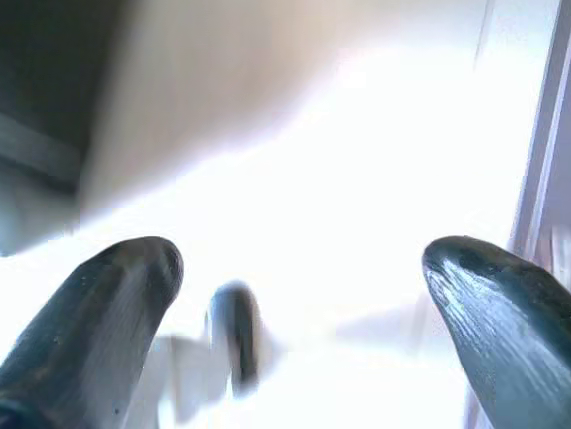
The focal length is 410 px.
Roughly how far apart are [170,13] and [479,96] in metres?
0.61

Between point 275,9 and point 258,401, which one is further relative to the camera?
point 275,9

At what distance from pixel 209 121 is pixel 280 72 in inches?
6.63

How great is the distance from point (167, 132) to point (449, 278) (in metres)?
0.75

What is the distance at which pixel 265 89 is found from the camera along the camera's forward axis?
2.551 feet

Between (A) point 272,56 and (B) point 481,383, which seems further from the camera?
(A) point 272,56

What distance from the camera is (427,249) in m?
0.10

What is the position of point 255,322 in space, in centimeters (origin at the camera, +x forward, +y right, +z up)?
(61.4, -4.6, -16.5)

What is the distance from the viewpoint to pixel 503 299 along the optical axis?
0.07 meters

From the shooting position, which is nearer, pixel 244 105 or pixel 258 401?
pixel 258 401

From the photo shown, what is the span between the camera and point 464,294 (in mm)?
84

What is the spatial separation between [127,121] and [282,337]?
50.9 cm

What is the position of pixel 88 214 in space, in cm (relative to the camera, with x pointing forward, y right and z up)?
(75.2, -37.3, 0.0)

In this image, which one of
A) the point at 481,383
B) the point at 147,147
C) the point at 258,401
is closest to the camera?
the point at 481,383

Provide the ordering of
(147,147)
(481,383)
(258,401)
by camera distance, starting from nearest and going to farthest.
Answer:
(481,383) → (258,401) → (147,147)

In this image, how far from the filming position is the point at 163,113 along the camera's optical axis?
0.78 m

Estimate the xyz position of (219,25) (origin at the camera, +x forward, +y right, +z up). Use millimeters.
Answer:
(813, -133, 381)

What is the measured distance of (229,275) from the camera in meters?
0.66

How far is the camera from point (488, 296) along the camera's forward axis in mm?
76

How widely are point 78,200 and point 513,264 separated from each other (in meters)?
0.80

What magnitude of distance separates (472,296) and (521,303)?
1.1cm

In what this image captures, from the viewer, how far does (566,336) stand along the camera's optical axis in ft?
0.21

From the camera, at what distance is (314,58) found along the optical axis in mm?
793
